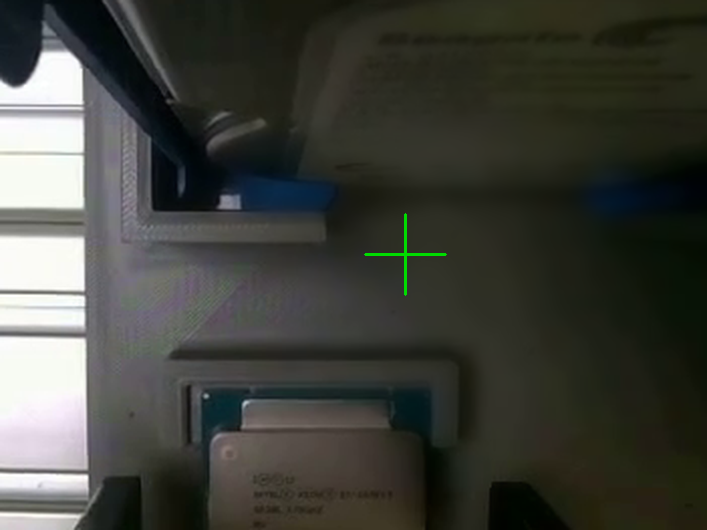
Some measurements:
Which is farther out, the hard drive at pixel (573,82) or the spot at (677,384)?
The spot at (677,384), I'd say.

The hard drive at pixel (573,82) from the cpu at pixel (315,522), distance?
Around 111 millimeters, point to point.

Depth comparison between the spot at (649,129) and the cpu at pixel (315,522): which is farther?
The cpu at pixel (315,522) is the farther one.

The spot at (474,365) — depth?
Looks like 169 millimeters.

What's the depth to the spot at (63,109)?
The camera is 164 millimeters from the spot at (63,109).

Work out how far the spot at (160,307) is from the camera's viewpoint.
Somewhere near 161 millimeters.

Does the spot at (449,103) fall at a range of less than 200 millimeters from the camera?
Yes.

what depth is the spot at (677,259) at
Maybe 172 millimeters.

